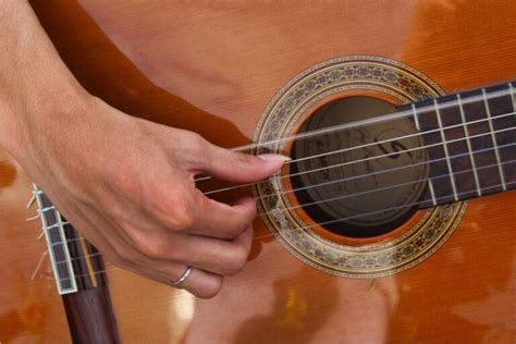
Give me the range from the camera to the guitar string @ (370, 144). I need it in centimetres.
55.8 cm.
